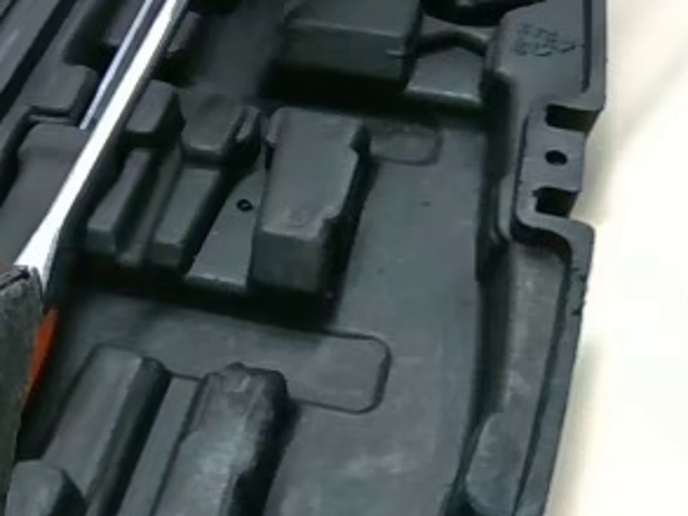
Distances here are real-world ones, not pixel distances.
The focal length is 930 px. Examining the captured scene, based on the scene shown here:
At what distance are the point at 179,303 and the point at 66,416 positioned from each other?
1.55 inches

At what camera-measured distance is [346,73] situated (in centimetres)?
24.7

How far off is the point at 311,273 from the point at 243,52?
7.9cm

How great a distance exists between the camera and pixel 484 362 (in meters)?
0.20

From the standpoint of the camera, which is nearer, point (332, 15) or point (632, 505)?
point (632, 505)

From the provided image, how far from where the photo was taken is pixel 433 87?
24.7 cm

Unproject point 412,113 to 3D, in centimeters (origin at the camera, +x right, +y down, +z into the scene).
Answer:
(1.8, -3.7, 24.8)

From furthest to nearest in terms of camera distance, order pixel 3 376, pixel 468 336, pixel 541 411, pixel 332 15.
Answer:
pixel 332 15
pixel 468 336
pixel 541 411
pixel 3 376

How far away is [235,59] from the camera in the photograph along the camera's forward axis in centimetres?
25.2

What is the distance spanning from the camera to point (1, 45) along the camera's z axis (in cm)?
23.3

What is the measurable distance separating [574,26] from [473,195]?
5.4 cm

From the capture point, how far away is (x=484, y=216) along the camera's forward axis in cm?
22.4

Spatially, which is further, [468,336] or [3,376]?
[468,336]

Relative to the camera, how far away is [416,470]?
0.611ft

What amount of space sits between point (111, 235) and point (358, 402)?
66mm

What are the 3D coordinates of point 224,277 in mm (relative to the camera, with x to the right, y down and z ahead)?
(-27, 5, 207)

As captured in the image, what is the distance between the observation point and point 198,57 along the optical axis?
0.25 meters

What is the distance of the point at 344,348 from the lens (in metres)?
0.20

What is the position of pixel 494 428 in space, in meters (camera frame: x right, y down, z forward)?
(0.028, 0.032, 0.172)

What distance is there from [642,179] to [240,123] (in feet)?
0.38

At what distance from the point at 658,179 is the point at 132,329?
5.99 inches

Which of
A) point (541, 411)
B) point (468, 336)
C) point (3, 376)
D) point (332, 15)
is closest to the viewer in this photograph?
point (3, 376)

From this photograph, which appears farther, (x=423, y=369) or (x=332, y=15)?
(x=332, y=15)
